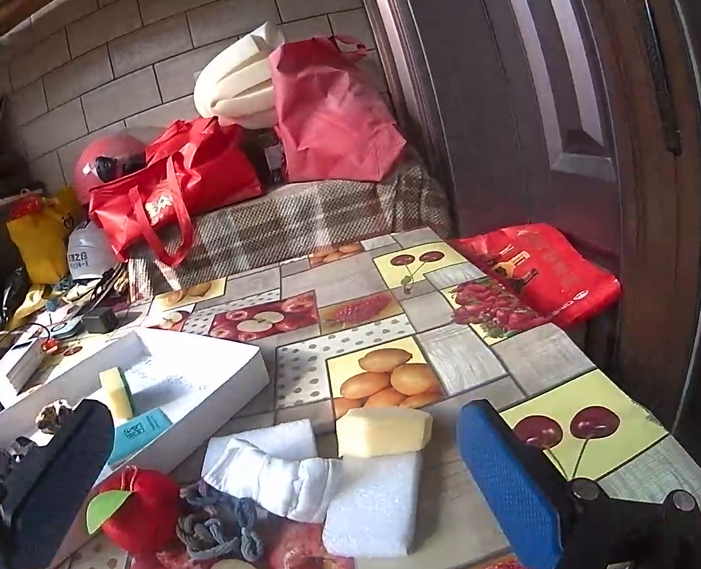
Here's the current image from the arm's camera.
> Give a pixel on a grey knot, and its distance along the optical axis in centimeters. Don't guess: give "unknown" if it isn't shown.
218,528, 22.2 centimeters
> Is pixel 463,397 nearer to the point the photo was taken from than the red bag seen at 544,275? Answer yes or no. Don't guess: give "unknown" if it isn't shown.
yes
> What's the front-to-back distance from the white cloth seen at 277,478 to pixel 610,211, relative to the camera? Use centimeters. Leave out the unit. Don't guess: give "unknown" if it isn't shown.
34.2
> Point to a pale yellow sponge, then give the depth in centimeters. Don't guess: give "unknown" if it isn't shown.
381,431, 25.9 centimeters
